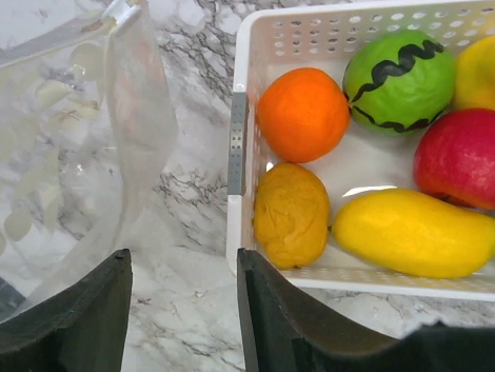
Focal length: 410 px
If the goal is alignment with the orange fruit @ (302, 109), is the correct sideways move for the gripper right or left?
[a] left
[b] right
b
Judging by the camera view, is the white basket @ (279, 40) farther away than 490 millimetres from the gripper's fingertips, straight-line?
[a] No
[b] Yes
a
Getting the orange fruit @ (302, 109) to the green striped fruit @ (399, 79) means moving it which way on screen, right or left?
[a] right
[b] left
a
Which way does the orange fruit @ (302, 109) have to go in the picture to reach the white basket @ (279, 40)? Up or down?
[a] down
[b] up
b
